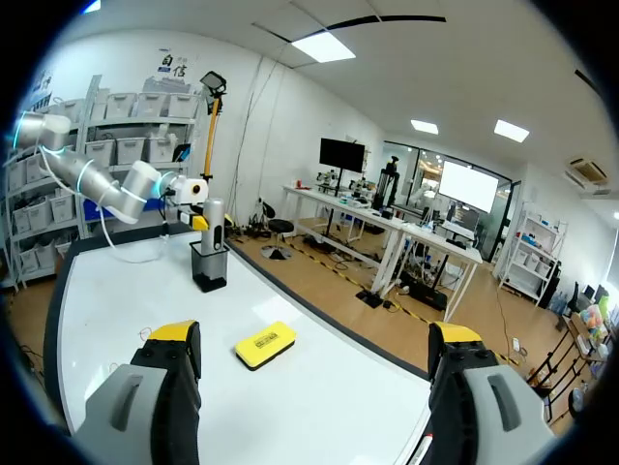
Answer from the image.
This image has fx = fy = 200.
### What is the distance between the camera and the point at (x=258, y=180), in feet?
9.3ft

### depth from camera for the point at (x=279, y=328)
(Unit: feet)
1.1ft

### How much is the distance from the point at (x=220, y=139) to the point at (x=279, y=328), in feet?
8.3ft

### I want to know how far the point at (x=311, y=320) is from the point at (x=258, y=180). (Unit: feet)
9.0ft

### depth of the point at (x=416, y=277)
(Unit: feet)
7.8ft

